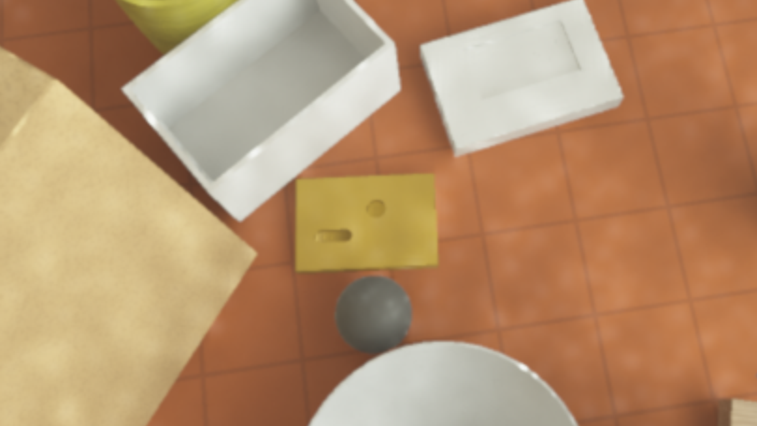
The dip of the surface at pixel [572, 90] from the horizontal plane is 0°.
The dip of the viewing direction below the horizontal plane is 76°.
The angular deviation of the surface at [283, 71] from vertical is 90°.
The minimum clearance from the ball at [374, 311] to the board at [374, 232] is 0.9 cm.
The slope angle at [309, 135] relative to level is 90°.
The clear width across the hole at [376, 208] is 1.0 cm.
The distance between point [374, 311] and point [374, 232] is 5.6 cm.
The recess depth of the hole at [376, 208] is 0.4 cm.
